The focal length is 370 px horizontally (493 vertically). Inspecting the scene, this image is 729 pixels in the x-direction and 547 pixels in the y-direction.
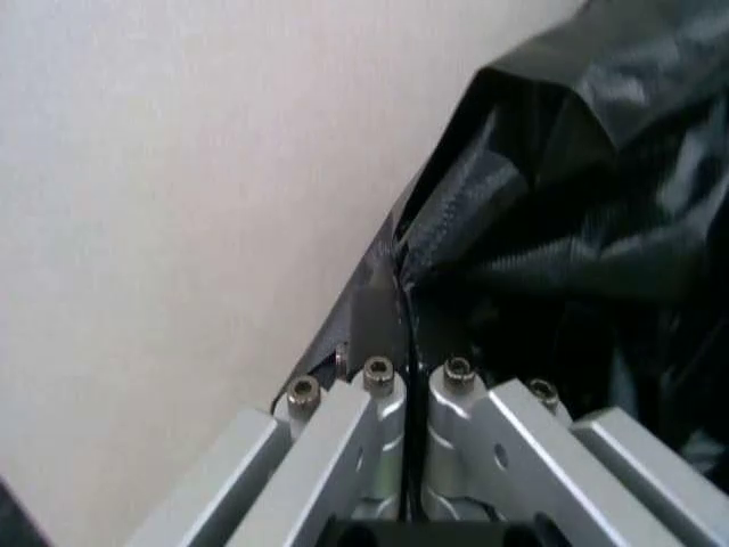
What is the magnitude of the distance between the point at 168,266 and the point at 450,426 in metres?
0.23

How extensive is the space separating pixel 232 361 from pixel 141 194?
11.6 centimetres

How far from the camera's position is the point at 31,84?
20.3 centimetres

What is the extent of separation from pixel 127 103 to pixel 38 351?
0.19m

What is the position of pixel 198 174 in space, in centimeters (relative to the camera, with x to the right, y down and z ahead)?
(-10.1, -4.5, 22.6)

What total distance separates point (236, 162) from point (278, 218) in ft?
0.12

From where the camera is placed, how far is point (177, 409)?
318 mm

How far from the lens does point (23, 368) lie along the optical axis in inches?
11.65

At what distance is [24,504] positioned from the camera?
378 millimetres

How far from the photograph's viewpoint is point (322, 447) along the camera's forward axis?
0.07m

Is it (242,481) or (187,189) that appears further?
(187,189)

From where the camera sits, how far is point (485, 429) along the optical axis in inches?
3.21

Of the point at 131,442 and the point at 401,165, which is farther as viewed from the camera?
the point at 131,442

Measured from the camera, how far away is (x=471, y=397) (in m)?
0.09

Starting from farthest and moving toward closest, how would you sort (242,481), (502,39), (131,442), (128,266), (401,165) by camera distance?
(131,442)
(128,266)
(401,165)
(502,39)
(242,481)

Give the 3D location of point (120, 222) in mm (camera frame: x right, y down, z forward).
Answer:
(-159, -25, 240)

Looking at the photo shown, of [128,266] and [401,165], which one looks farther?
[128,266]

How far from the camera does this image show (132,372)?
298 mm

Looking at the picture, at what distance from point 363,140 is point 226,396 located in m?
0.20

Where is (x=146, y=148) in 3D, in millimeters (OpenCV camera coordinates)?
(-129, -56, 218)

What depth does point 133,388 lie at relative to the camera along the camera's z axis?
0.30m

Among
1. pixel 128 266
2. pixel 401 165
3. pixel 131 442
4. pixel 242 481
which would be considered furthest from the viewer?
pixel 131 442

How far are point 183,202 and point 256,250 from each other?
0.165 feet
